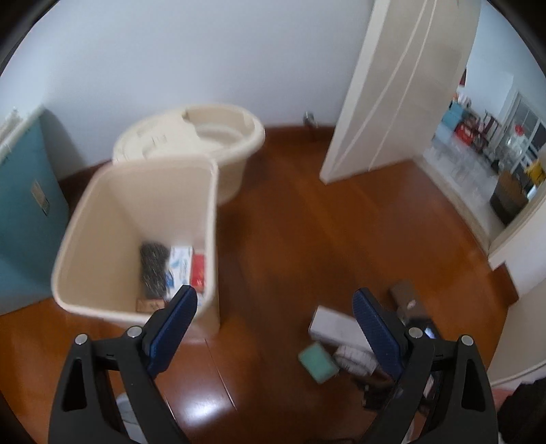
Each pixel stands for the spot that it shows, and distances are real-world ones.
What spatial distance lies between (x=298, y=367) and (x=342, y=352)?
3.59 inches

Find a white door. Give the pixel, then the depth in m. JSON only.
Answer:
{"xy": [392, 89], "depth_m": 0.451}

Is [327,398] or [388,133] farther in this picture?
[388,133]

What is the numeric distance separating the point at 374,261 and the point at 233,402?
488 millimetres

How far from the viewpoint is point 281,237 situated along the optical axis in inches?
20.93

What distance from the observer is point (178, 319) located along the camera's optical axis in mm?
86

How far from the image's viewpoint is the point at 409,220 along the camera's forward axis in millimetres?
658

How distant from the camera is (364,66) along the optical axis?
14.23 inches

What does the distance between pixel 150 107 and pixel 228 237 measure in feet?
1.509

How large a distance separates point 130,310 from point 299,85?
821 millimetres

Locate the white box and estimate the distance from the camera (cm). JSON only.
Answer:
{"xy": [334, 326], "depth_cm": 35.9}

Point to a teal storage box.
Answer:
(24,212)

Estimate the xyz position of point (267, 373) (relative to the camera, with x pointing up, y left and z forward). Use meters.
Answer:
(-0.270, 0.008, 0.334)

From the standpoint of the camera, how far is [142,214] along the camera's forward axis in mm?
342

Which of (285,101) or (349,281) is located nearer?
(349,281)

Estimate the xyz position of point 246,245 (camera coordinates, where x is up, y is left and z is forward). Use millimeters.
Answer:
(-34, 61, 503)

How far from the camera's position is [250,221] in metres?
0.546

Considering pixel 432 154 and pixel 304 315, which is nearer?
pixel 304 315

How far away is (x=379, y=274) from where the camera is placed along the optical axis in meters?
0.504

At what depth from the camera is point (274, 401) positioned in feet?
0.982

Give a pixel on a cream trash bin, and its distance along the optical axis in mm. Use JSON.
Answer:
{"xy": [137, 239], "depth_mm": 368}
